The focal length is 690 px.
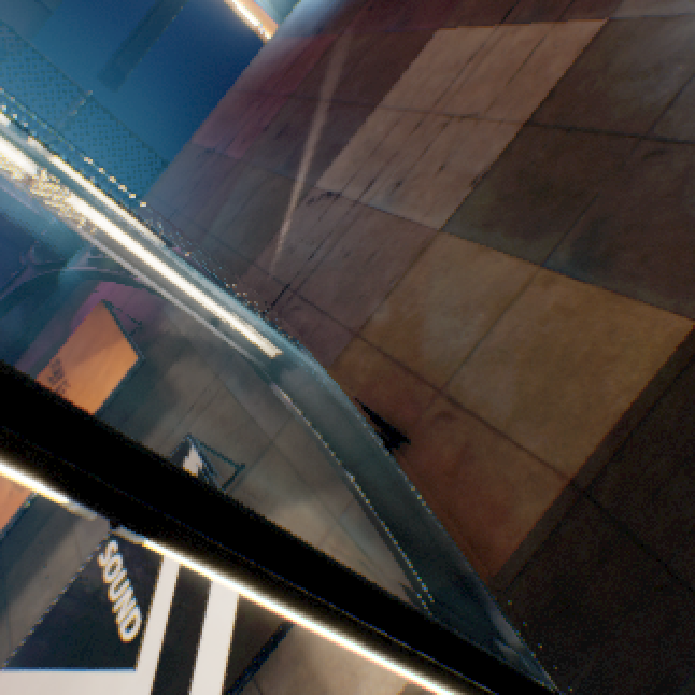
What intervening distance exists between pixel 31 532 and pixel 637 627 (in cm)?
806

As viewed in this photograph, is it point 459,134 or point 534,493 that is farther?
point 459,134

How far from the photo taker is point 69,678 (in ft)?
21.2

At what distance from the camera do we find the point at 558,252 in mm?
6710

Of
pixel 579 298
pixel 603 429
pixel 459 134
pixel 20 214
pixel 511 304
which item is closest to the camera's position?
pixel 603 429

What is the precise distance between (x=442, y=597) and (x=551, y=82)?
623 centimetres

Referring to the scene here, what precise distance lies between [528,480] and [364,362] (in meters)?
2.34

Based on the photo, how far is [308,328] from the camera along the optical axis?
848cm

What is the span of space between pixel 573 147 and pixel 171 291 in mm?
4548

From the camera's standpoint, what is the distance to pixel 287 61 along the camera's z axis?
13.7m

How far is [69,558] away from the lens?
30.0 feet

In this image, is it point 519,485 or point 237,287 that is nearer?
point 519,485

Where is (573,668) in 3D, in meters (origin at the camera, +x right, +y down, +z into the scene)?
(1.81, 2.65, 6.53)

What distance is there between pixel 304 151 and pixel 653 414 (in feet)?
23.3

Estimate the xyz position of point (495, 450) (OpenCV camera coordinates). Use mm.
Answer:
(1143, 802, 6034)

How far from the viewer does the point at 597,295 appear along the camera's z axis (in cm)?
621

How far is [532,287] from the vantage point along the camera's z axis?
21.9 feet

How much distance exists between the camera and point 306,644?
6.17m

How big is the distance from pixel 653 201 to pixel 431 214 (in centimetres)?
244

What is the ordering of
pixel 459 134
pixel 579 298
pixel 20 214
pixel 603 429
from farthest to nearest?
1. pixel 20 214
2. pixel 459 134
3. pixel 579 298
4. pixel 603 429

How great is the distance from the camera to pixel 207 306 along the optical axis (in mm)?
5078

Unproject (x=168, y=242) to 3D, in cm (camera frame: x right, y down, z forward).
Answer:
(-238, -141, 874)

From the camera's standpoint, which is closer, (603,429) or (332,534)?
(603,429)
